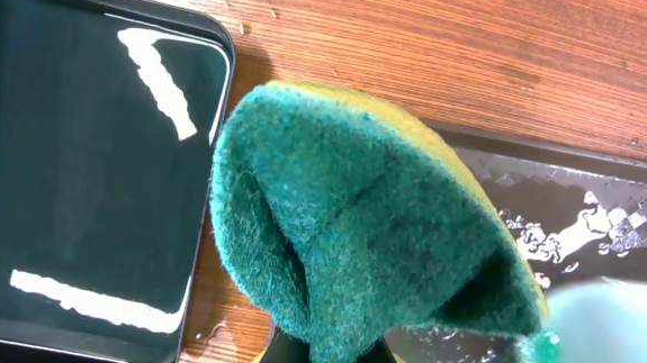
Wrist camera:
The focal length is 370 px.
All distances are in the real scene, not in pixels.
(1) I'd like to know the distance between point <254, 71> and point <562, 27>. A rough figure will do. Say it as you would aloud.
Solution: nine inches
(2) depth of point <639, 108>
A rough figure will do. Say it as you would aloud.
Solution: eleven inches
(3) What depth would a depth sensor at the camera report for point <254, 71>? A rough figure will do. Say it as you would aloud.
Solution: ten inches
